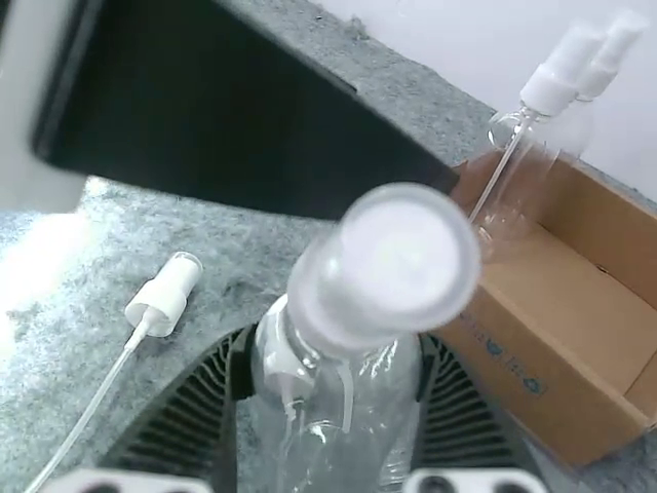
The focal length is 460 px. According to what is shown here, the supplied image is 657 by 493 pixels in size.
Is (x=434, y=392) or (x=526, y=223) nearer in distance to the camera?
(x=434, y=392)

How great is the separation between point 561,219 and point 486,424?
28.8cm

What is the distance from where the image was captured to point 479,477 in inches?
2.96

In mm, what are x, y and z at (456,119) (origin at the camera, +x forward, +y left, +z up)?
(457, -116, 126)

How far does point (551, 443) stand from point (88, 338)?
0.22 m

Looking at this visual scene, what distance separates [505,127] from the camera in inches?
10.76

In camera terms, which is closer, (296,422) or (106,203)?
(296,422)

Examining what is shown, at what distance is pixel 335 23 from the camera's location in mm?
545

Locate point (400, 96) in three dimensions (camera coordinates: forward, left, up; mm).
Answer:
(464, -63, 152)

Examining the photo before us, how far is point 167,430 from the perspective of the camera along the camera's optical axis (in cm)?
8.8

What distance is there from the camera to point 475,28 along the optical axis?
1.555 feet

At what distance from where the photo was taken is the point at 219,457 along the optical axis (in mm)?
85

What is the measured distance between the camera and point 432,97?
0.47 m

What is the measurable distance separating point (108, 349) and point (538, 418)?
205 mm

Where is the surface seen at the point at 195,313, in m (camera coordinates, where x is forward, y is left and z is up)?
(0.235, 0.072, -0.034)

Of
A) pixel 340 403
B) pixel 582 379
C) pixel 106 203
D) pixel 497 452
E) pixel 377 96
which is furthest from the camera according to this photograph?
pixel 377 96

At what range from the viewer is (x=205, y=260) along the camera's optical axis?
10.26 inches

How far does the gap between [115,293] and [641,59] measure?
44.8 centimetres

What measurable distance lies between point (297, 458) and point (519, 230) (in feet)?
0.87

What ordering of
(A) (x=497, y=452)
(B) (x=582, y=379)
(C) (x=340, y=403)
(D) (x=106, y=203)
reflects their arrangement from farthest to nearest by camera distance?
(D) (x=106, y=203) > (B) (x=582, y=379) > (C) (x=340, y=403) > (A) (x=497, y=452)

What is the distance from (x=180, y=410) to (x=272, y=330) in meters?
0.03

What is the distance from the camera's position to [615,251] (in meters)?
0.32
